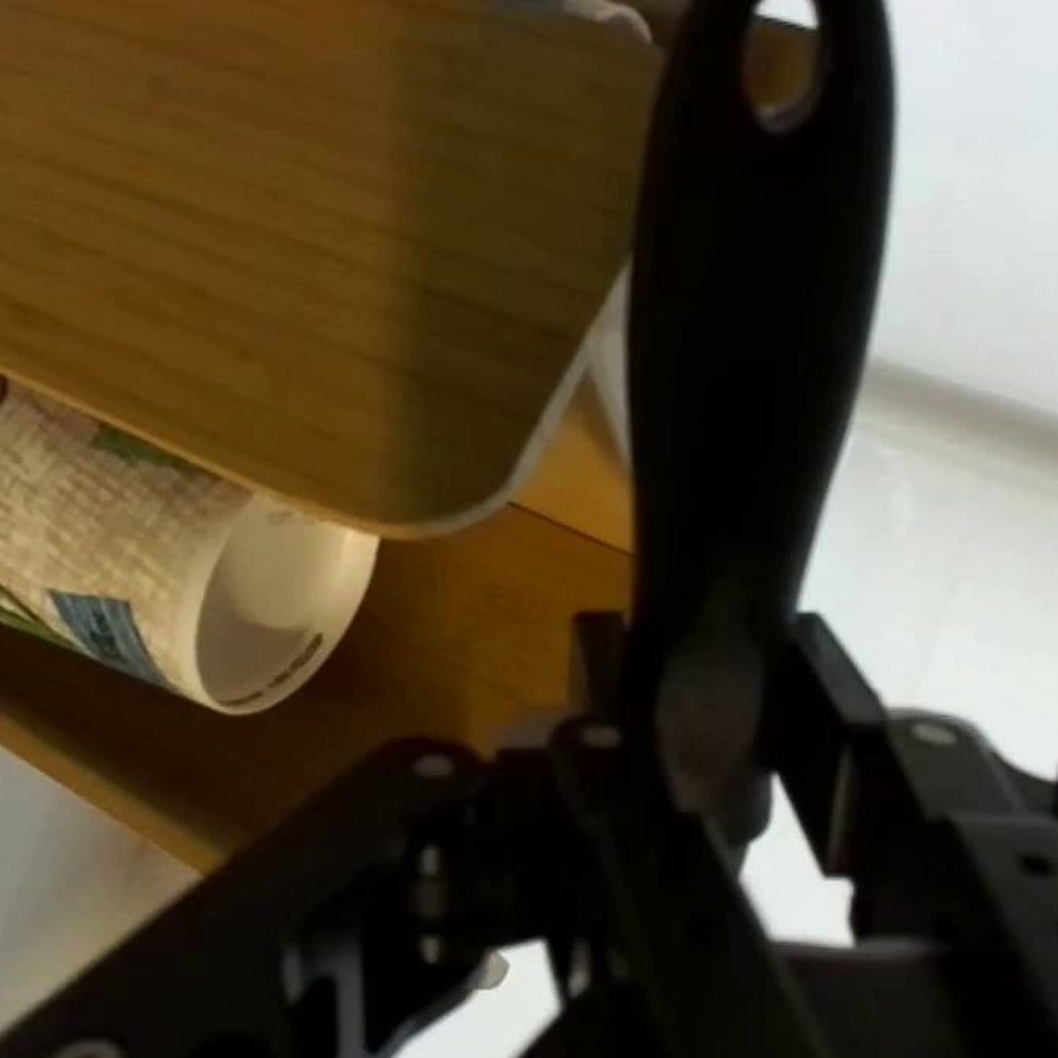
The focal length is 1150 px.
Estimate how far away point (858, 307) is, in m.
0.127
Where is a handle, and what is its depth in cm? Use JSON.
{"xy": [760, 200], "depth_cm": 12.1}
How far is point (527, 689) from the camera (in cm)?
26.3
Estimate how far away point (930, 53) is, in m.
0.701
